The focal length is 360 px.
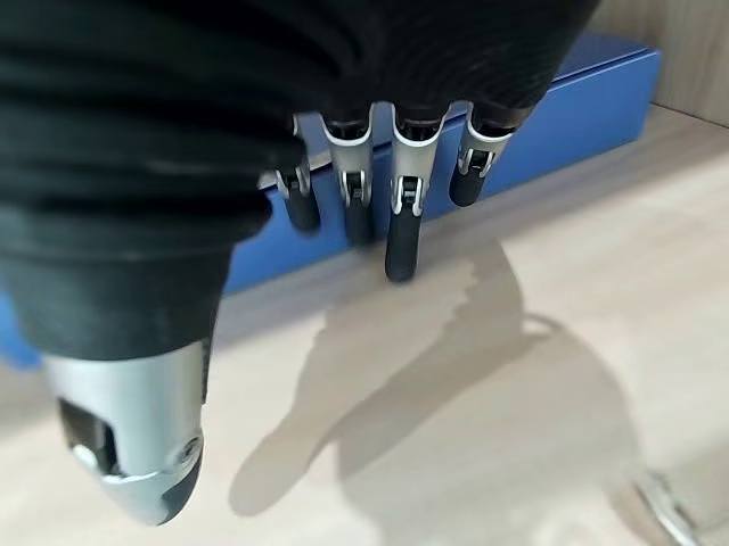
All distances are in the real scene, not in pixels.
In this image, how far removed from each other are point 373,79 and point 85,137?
1.80 inches

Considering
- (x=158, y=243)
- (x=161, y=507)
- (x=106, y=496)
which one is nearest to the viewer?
(x=158, y=243)

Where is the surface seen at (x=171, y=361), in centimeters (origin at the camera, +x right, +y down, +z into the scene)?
(-3.5, 1.4, 7.2)

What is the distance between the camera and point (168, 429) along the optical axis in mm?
79

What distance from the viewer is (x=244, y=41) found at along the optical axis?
0.044 m

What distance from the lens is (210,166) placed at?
6.1 cm

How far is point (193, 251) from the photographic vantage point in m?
0.065

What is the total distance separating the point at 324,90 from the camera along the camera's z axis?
6.0 centimetres

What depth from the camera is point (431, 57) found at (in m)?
0.062

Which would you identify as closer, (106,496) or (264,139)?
(264,139)

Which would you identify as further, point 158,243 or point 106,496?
point 106,496

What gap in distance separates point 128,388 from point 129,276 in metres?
0.024

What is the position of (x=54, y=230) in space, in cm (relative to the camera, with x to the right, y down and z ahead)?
(-4.3, -0.9, 5.2)

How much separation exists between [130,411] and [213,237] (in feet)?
0.133

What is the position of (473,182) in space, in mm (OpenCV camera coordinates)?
(52, -45, 149)

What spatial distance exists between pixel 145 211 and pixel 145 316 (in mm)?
20

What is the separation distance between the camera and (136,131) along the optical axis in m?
0.052

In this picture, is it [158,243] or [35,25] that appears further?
[158,243]

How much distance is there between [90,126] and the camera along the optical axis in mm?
49

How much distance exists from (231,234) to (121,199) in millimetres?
18

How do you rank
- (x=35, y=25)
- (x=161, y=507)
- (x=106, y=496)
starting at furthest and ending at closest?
(x=106, y=496)
(x=161, y=507)
(x=35, y=25)

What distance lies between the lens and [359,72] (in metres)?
0.060
